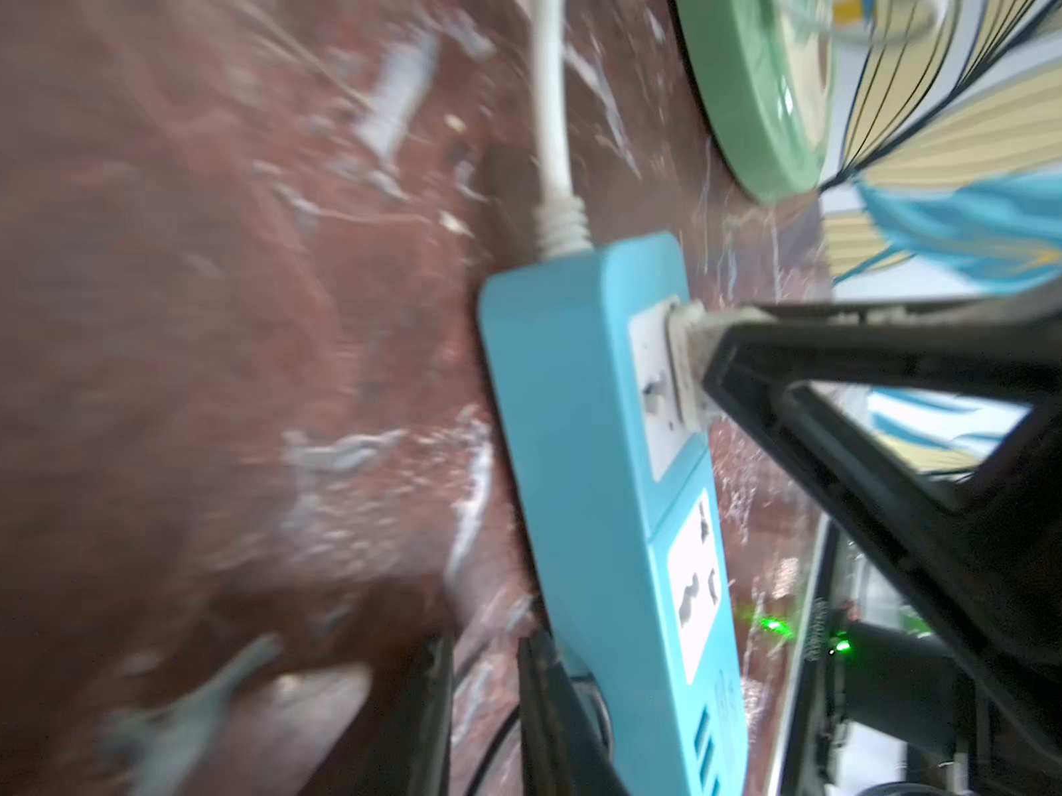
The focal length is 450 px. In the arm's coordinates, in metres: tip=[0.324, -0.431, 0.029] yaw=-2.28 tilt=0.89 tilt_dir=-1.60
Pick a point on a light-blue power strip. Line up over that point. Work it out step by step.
Light-blue power strip: pixel (615, 479)
Where the gripper would land: (454, 634)
Offset right in the picture ~ 0.018 m
Offset up in the picture ~ 0.034 m
Picture right, in the arm's axes = (cos(yaw), sin(yaw)) = (cos(-2.28), sin(-2.28)) = (-0.651, -0.759)
Picture up, in the arm's axes = (-sin(yaw), cos(yaw)) = (0.759, -0.651)
Move = offset right * picture right + offset up * picture up = 0.018 * (-0.651, -0.759) + 0.034 * (0.759, -0.651) = (0.014, -0.036) m
Goal = tip + move = (0.324, -0.431) + (0.014, -0.036) = (0.338, -0.467) m
Distance to move = sqrt(0.014**2 + (-0.036)**2) = 0.039 m
Lined up to begin with (within 0.02 m)? 0.039 >= 0.02, so no
